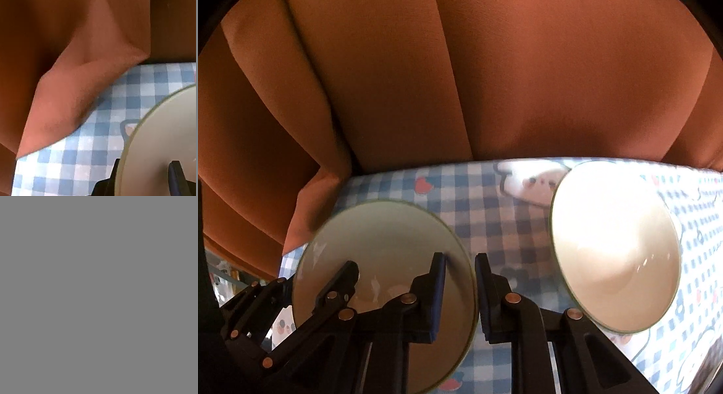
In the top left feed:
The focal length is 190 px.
From the lens, the orange curtain located at (82, 7) is about 216 mm away.
The front-to-back separation from the spot at pixel (117, 191) back to the spot at pixel (64, 125) is 100 mm.
The camera is separated from the spot at pixel (65, 74) by 182 mm.
From the lens, the spot at pixel (57, 97) is about 182 mm away.
Measured from the camera, the spot at pixel (50, 78) is 213 mm away.
